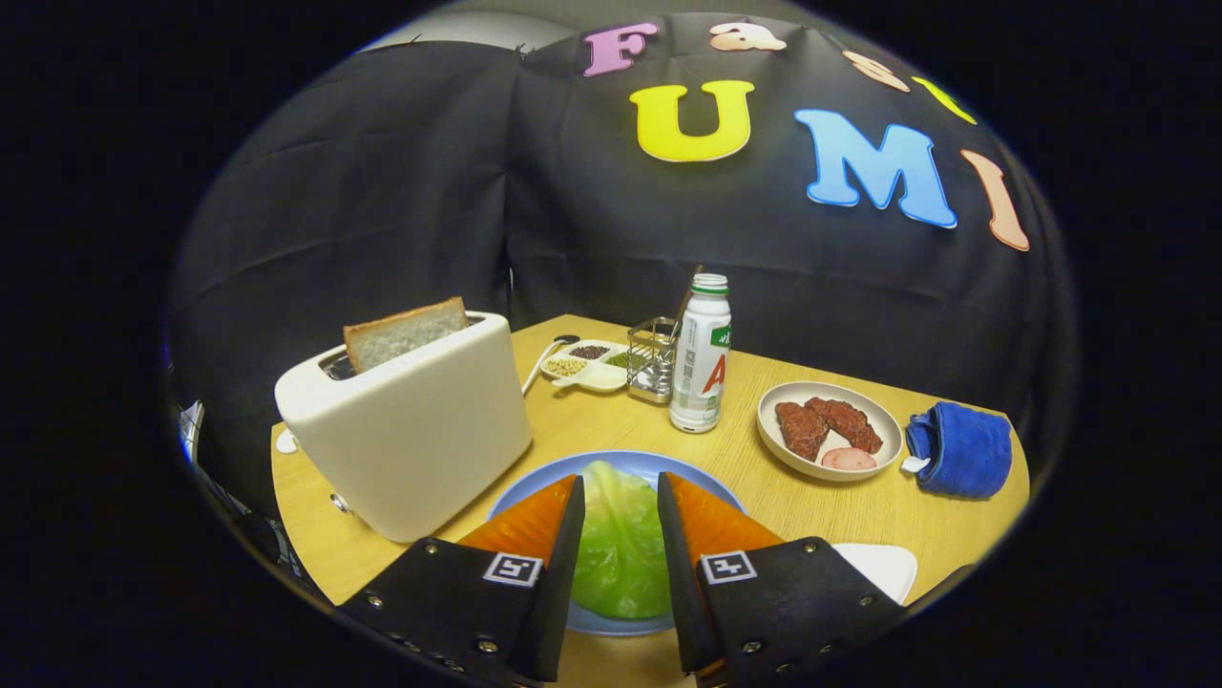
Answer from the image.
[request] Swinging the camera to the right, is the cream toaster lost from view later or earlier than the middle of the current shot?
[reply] earlier
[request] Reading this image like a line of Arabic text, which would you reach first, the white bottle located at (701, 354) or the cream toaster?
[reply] the white bottle
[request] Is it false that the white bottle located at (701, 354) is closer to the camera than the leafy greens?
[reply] yes
